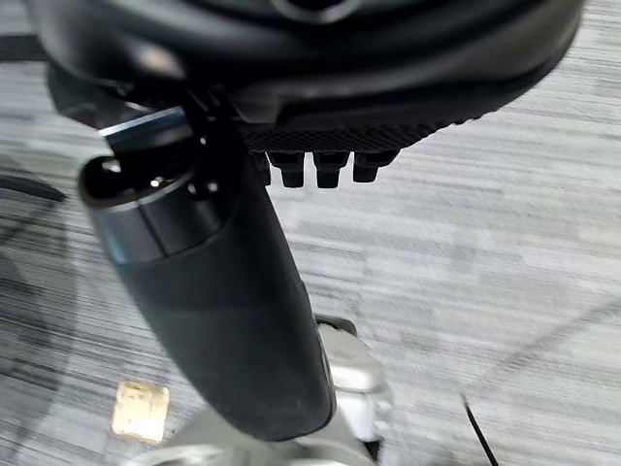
I want to know how far point (x=582, y=31) is from the camera.
=> About 0.648m.
Which has the larger depth value, point (x=568, y=300) or point (x=245, y=355)?
=> Point (x=568, y=300), by depth.
Say how far point (x=568, y=300) is from point (x=245, y=355).
=> About 0.743m, straight-line.
Which one is more in the foreground, point (x=293, y=348) or point (x=520, y=140)?
=> Should be point (x=293, y=348).
Quick one: depth of point (x=552, y=127)?
=> The camera is 0.638m from point (x=552, y=127).
From this vantage point, how far off is point (x=372, y=263)?
=> About 0.643m.
Please estimate how far point (x=293, y=348) lies from point (x=582, y=31).
=> 0.975m
